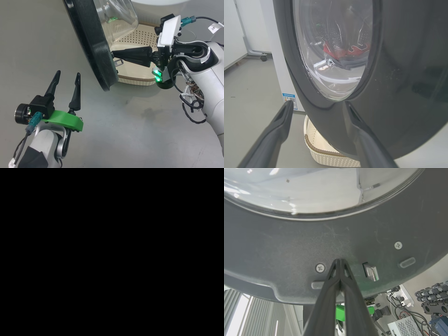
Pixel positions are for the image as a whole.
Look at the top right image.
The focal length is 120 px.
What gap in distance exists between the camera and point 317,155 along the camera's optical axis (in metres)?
0.370

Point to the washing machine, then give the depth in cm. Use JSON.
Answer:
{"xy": [278, 59], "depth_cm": 48.4}

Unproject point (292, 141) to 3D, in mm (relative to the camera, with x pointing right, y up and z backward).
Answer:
(-196, -260, -523)

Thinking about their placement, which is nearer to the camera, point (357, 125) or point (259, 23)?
point (357, 125)

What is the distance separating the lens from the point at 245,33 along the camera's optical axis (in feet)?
3.495

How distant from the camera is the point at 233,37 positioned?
93.9cm

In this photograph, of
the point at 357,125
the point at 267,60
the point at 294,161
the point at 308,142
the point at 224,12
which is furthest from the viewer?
the point at 267,60

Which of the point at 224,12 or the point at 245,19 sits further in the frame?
the point at 245,19

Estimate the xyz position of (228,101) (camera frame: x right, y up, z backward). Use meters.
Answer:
(-0.683, -0.111, -0.685)

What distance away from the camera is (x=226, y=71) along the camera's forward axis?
0.983 meters

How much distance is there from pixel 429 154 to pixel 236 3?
5.250ft

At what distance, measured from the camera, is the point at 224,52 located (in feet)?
2.814

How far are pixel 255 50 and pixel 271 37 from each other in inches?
37.49

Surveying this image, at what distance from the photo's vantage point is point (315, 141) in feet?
1.711

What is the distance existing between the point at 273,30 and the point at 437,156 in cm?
82.0

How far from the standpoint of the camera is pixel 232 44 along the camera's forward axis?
3.057 feet

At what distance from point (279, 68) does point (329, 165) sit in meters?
0.433

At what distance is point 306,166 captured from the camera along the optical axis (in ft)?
1.451
